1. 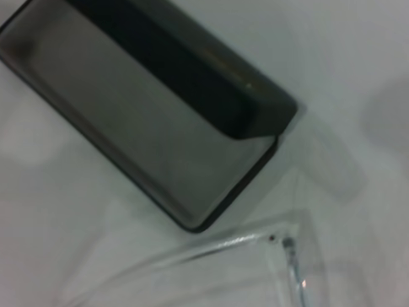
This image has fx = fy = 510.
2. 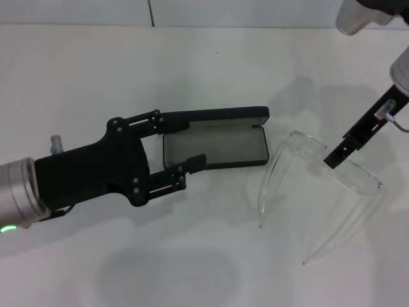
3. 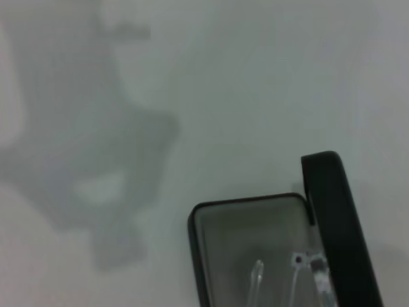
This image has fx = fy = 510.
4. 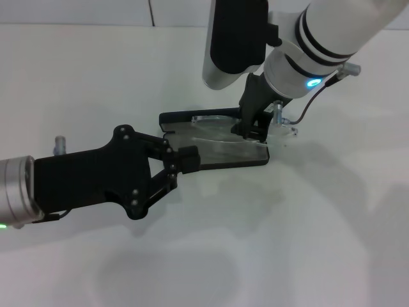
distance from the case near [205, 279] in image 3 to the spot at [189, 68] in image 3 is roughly 13 centimetres
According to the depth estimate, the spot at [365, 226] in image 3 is 29 centimetres from the camera.
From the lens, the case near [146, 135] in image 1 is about 27 centimetres away.
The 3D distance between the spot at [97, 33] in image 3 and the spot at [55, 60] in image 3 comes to 3 centimetres.
